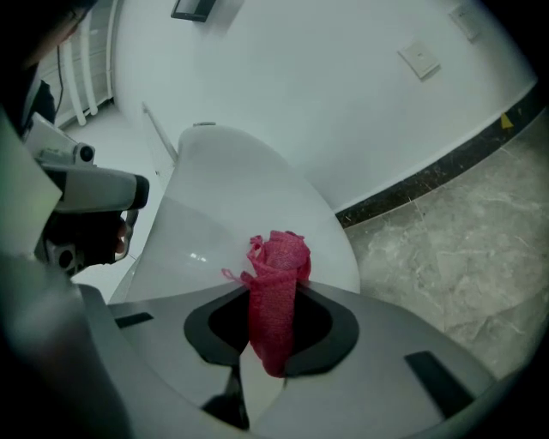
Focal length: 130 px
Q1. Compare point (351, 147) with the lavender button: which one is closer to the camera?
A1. no lavender button in view

